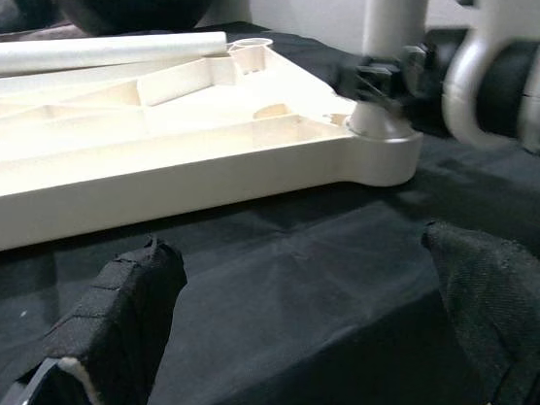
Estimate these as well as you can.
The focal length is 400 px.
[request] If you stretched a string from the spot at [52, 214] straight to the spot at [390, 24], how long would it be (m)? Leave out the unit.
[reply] 0.218
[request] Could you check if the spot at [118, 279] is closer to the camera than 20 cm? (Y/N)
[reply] Y
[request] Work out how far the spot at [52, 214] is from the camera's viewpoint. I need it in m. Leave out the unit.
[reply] 0.224
